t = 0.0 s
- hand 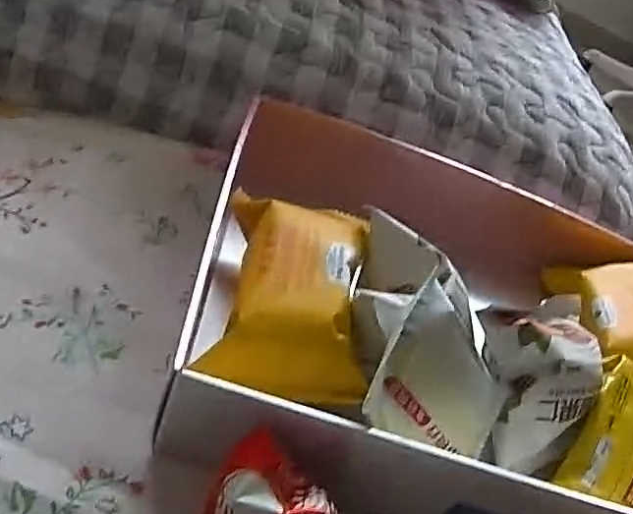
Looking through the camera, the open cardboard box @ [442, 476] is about 23.9 cm away.
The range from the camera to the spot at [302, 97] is 39.4 cm.
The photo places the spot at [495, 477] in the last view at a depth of 23.7 cm.
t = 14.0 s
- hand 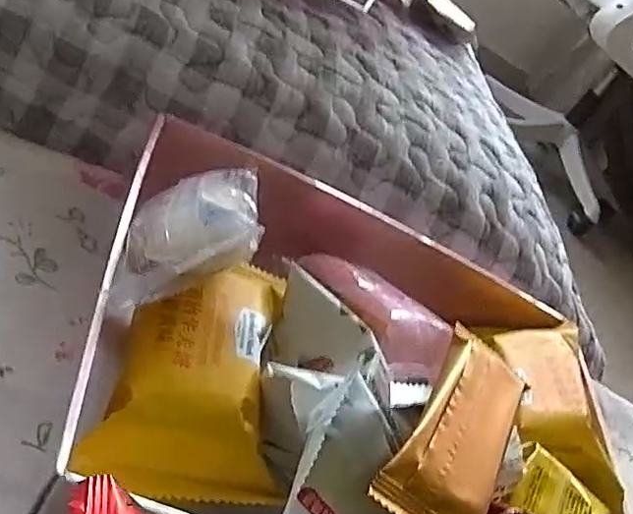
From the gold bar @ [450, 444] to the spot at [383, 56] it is 28.1 cm.
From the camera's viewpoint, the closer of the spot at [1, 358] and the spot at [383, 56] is the spot at [1, 358].
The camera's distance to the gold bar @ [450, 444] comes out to 23.6 cm.
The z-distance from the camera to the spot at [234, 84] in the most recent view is 35.0 cm.
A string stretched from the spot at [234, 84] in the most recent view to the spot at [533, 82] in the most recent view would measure 224.1 cm.
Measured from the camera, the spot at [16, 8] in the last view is 30.6 cm away.
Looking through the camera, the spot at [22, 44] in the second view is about 30.9 cm away.
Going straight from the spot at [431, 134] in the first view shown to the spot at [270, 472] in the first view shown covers 24.6 cm.
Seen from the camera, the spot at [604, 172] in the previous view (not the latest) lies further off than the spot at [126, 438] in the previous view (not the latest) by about 19.3 cm.
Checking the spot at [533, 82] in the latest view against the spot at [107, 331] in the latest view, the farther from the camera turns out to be the spot at [533, 82] in the latest view.
